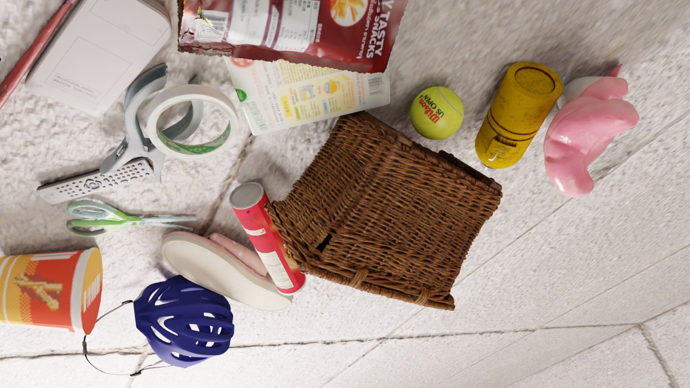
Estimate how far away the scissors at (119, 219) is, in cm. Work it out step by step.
Opposite edges: (67, 220), (194, 220)
Actual size across the view ≈ 18.0 cm
Size in pixels = 194 - 67 = 127 px
Focal length ≈ 490 px
Distance from the camera = focal length * actual size / size in pixels = 490 * 18.0 / 127 = 69.4 cm
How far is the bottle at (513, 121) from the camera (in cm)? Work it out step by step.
Opposite edges: (544, 65), (484, 164)
Actual size across the view ≈ 15.6 cm
Size in pixels = sqrt((544 - 484)^2 + (164 - 65)^2) = 116 px
Distance from the camera = focal length * actual size / size in pixels = 490 * 15.6 / 116 = 65.9 cm
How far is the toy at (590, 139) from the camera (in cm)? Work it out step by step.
Opposite edges: (620, 66), (547, 176)
Actual size across the view ≈ 16.6 cm
Size in pixels = sqrt((620 - 547)^2 + (176 - 66)^2) = 132 px
Distance from the camera = focal length * actual size / size in pixels = 490 * 16.6 / 132 = 61.6 cm
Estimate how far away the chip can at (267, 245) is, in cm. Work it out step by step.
Opposite edges: (240, 185), (298, 290)
Actual size across the view ≈ 18.1 cm
Size in pixels = sqrt((298 - 240)^2 + (290 - 185)^2) = 120 px
Distance from the camera = focal length * actual size / size in pixels = 490 * 18.1 / 120 = 73.9 cm
